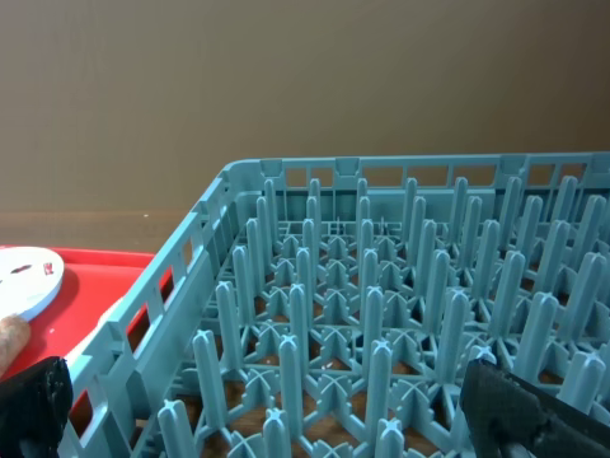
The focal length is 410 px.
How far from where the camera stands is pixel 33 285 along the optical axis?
418 millimetres

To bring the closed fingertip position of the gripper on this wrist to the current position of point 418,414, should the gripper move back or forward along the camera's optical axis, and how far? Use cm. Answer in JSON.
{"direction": "forward", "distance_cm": 19.1}

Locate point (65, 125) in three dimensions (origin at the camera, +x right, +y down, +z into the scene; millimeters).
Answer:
(-366, -158, 595)

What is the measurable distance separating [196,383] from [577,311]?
30.0cm

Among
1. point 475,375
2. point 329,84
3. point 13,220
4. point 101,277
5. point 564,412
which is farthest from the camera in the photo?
point 13,220

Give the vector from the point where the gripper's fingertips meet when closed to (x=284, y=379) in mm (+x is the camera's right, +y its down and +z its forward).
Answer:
(-4, 56, 153)

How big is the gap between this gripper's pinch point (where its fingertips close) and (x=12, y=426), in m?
0.05

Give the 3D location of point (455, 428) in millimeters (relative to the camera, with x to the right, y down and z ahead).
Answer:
(94, 126, 269)

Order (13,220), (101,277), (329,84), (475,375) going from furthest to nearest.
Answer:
(13,220) → (329,84) → (101,277) → (475,375)

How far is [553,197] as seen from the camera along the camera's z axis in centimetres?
48.6

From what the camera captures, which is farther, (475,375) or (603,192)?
(603,192)

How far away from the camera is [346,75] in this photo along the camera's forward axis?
0.55 metres

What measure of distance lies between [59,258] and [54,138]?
246 millimetres

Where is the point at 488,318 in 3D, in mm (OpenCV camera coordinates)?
(160, 79, 377)

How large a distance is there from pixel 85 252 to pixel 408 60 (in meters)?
0.48

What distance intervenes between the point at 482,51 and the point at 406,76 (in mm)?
95

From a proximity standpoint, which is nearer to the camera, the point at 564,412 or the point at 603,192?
the point at 564,412

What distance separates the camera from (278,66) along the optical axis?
552 mm

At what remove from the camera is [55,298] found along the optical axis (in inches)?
16.87

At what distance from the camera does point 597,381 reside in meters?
0.23

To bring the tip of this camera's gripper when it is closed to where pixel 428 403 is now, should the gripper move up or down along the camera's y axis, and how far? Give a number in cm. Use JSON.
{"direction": "down", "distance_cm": 8.1}

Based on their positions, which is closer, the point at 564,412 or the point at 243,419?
the point at 564,412

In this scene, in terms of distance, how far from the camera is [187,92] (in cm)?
56.9

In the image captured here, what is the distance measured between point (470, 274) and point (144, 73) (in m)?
0.49

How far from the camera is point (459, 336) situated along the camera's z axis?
294 mm

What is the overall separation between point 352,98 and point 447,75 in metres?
0.12

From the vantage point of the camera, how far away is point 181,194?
635mm
